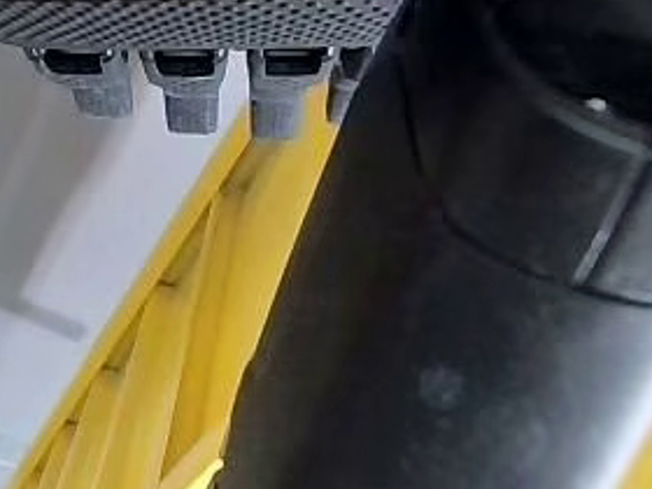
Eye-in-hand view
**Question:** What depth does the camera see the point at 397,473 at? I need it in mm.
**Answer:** It's roughly 73 mm from the lens.

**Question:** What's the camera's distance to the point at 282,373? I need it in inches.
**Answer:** It's about 3.1 in away.

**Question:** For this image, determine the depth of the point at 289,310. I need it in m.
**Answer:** Looks like 0.077 m.

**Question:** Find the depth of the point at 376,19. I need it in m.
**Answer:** Its depth is about 0.084 m.

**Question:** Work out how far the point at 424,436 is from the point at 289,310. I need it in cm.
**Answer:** I get 1.9 cm.

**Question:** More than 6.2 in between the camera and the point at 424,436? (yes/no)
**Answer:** No.

